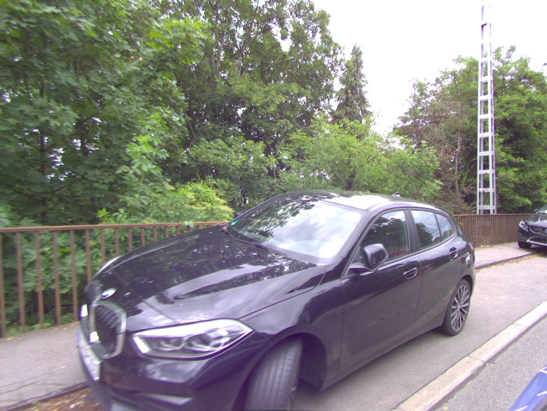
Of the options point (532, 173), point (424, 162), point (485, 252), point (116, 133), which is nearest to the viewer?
point (116, 133)

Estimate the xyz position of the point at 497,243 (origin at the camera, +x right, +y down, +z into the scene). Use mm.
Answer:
(7097, 1135, 10647)

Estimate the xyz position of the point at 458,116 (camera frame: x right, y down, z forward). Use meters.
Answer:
(8.06, -3.72, 14.63)

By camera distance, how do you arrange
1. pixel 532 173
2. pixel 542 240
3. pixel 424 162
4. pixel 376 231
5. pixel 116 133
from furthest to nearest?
pixel 532 173 → pixel 424 162 → pixel 542 240 → pixel 116 133 → pixel 376 231

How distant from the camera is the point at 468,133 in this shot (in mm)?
17501

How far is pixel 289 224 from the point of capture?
3991mm

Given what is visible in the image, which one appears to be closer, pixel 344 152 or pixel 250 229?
pixel 250 229

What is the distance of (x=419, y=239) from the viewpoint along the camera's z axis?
386cm

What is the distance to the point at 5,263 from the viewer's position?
3.85 meters

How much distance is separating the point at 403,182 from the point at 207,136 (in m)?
7.60

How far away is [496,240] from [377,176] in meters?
4.20

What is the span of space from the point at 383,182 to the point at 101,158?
9.56 metres

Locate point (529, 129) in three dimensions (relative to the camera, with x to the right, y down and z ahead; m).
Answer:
(12.42, -3.54, 16.27)

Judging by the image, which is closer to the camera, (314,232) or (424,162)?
(314,232)

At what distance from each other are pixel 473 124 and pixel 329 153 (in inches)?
384

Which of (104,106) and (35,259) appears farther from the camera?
(104,106)

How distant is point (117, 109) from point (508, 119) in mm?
20624

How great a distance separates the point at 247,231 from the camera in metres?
3.49

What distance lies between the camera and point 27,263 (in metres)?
3.95

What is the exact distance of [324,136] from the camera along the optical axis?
9681mm

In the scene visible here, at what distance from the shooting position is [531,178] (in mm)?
16842

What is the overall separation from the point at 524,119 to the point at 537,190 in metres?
3.86

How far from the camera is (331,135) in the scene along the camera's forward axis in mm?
9630
